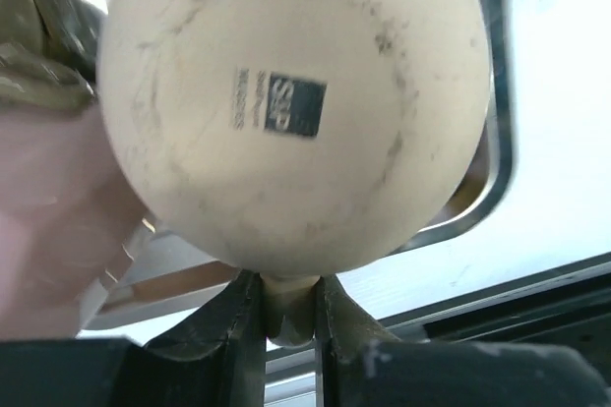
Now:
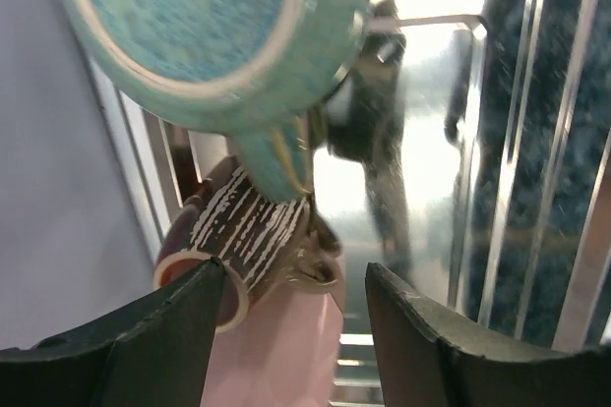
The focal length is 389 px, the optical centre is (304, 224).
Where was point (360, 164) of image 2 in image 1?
out of view
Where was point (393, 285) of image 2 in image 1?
on the gripper
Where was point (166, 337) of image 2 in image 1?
on the gripper
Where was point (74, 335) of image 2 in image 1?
on the gripper
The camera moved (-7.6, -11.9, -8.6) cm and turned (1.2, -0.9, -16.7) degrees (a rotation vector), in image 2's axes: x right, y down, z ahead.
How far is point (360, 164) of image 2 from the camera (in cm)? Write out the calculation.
In image 1: out of view, so can't triangulate
Depth: about 21.3 cm
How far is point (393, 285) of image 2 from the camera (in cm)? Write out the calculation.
In image 1: it moves with the camera, so can't triangulate
Depth: about 11.3 cm
